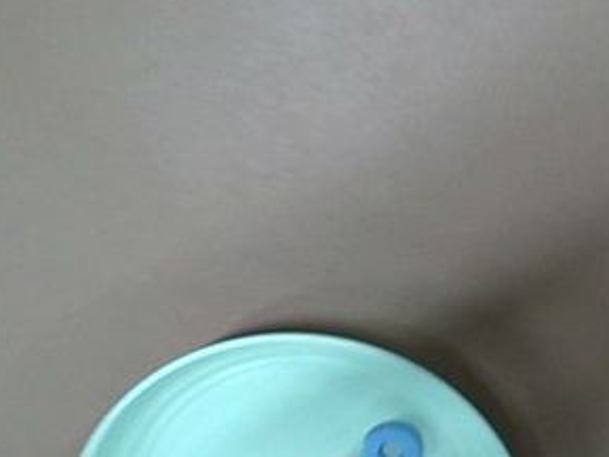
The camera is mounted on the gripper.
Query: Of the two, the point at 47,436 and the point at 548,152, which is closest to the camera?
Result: point at 548,152
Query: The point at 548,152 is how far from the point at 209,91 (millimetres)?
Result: 138
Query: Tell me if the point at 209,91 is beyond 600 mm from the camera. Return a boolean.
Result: False
